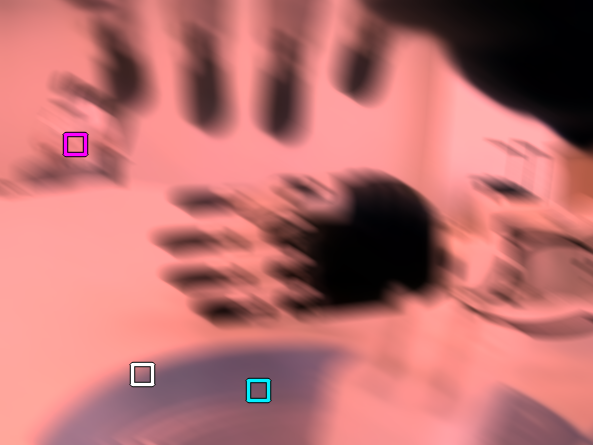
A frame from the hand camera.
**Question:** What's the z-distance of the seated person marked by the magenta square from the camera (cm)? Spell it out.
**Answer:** two hundred seventy-five centimetres

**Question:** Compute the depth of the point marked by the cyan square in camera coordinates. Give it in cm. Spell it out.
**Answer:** eighteen centimetres

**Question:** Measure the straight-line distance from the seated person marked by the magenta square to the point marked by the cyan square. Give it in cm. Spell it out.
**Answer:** two hundred ninety-three centimetres

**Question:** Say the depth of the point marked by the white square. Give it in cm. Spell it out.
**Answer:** sixteen centimetres

